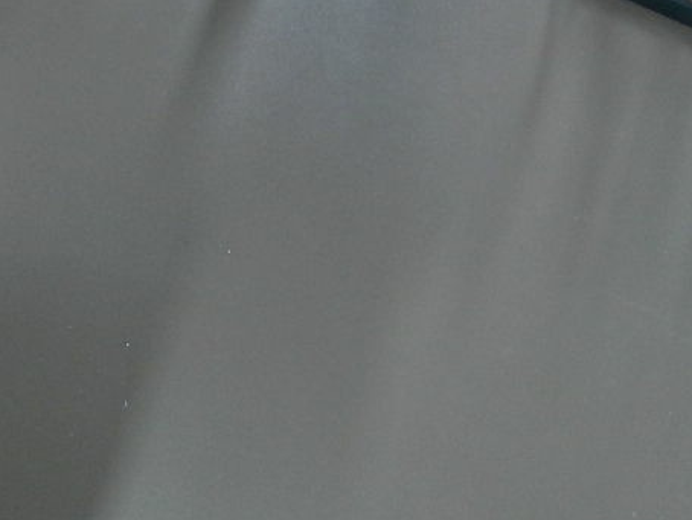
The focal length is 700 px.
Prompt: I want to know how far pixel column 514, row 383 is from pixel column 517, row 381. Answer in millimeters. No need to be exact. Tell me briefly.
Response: Looks like 2 millimeters.

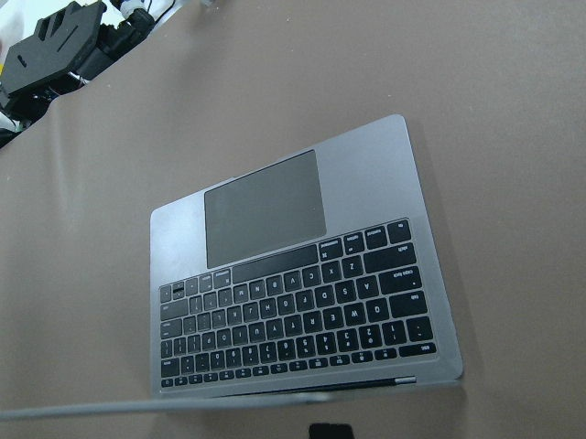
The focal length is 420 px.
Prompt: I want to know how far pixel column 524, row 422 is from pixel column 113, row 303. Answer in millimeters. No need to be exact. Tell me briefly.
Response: Looks like 433 millimeters.

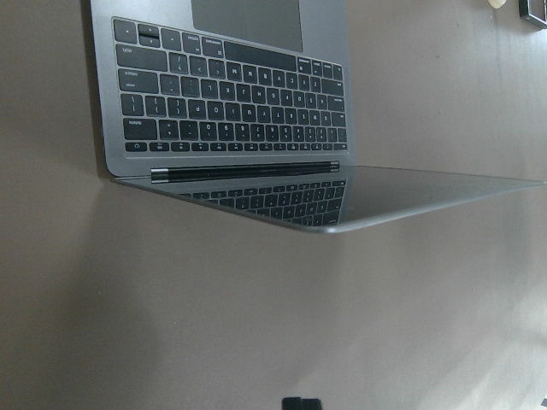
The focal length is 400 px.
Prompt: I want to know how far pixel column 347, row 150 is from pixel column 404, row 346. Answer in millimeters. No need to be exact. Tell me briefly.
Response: Looks like 313 millimeters.

